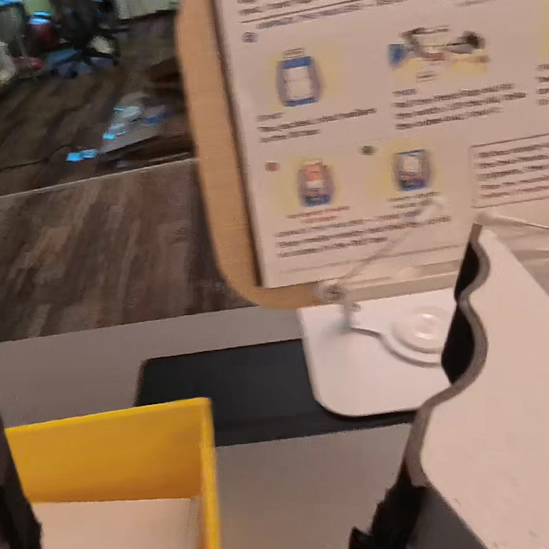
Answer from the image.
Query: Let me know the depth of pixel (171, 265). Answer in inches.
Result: Depth: 80.7 in.
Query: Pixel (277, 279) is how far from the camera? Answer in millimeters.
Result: Approximately 385 mm.
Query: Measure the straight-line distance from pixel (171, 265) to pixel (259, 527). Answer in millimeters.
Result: About 1708 mm.
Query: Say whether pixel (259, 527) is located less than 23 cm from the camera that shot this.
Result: No.
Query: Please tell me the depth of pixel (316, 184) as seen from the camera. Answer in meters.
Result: Somewhere near 0.378 m.
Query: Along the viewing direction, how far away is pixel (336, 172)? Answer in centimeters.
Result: It's 37.7 cm away.
